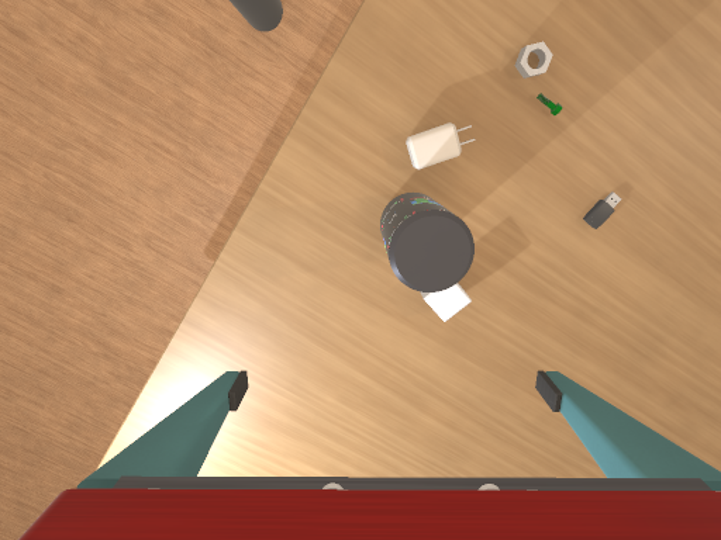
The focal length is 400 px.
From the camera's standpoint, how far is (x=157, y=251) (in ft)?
3.579

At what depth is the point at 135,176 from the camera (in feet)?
3.380

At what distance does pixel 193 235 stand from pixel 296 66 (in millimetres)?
514

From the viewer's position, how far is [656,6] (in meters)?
0.358

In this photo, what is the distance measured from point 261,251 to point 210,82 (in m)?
0.744

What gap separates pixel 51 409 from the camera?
1.242 metres

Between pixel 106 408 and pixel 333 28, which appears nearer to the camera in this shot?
pixel 333 28

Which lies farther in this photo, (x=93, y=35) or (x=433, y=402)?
(x=93, y=35)

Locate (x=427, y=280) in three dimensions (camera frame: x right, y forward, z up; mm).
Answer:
(52, 306, -8)

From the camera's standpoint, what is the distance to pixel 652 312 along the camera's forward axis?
0.450 metres

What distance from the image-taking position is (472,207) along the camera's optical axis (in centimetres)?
41.2

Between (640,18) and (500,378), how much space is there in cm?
38.8

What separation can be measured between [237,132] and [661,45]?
34.54 inches

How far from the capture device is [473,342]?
0.459 m

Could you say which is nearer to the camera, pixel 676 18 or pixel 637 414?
pixel 676 18

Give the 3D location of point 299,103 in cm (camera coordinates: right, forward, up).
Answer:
(-15.2, 98.2, 41.4)

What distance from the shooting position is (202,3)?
0.915m
